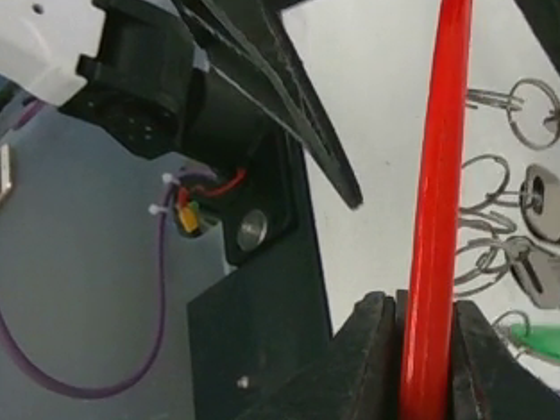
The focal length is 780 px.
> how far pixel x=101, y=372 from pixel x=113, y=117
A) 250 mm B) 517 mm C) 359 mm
A) 250 mm
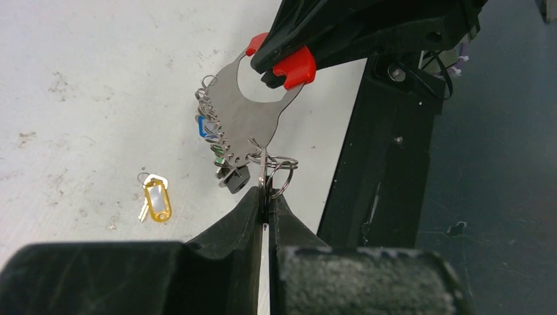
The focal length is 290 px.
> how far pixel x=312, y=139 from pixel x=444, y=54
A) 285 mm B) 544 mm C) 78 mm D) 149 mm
A) 285 mm
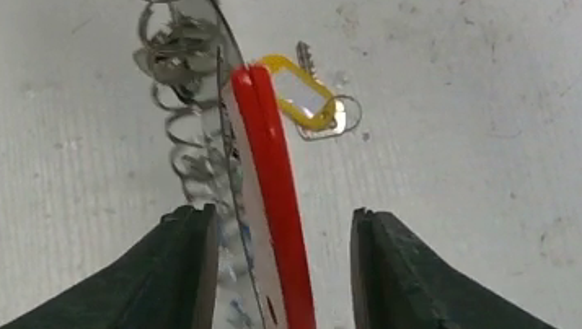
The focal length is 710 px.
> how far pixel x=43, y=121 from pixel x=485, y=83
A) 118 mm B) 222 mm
B) 222 mm
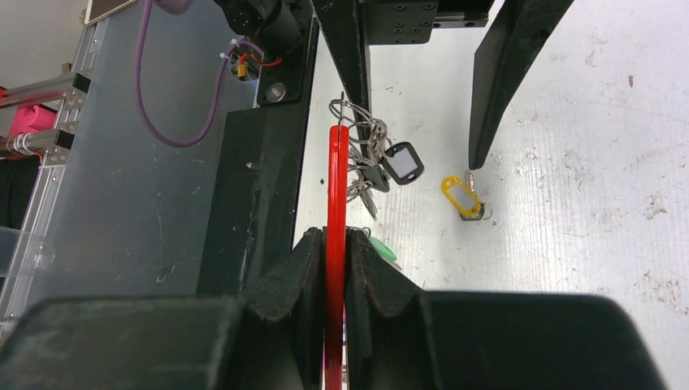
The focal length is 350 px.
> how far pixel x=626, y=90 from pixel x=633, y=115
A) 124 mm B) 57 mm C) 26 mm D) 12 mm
C) 26 mm
